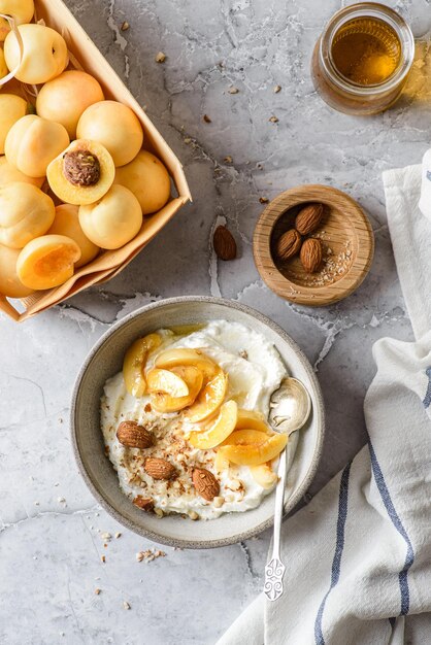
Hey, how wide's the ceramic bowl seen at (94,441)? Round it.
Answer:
15 cm
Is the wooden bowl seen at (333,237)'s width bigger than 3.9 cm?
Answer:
yes
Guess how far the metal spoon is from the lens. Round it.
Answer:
65 cm
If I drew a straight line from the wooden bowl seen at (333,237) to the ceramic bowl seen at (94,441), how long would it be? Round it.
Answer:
20 cm
